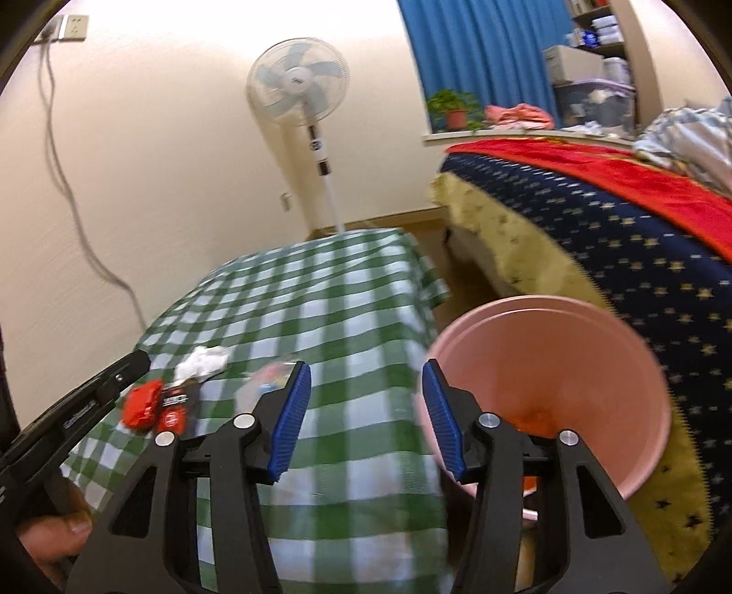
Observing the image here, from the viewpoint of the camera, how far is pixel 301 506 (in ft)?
0.486

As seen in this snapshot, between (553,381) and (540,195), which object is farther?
(540,195)

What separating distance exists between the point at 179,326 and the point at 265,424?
42.5cm

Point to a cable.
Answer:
(68, 192)

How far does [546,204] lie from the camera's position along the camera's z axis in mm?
337

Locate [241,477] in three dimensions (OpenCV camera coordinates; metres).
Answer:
(-0.029, 0.042, 0.052)

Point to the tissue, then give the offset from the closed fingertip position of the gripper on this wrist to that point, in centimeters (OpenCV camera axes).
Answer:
(201, 363), offset (-19.3, 3.7, 15.2)

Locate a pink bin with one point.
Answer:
[549, 388]

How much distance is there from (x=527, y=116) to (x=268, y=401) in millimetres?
1861

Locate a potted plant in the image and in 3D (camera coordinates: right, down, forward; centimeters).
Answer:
(453, 110), at (53.9, -117.2, 138.5)

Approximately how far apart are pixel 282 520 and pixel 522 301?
31.8 centimetres

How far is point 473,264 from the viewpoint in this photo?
1061 millimetres

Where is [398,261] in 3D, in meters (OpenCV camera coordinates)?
(0.048, -0.058, 0.415)

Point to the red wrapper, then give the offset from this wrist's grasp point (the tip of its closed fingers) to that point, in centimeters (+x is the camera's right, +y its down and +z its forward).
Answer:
(142, 404), offset (-24.8, 7.8, 9.2)

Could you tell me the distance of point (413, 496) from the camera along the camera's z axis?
0.141 meters

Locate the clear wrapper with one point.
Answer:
(267, 384)

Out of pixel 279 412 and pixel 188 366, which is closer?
pixel 279 412

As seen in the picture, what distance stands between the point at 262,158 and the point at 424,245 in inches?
33.08

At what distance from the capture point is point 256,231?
0.942 meters

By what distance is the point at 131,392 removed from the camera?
24.9 cm

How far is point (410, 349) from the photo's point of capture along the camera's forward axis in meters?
0.256

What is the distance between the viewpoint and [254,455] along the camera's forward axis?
0.208 feet

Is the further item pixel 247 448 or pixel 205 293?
pixel 205 293
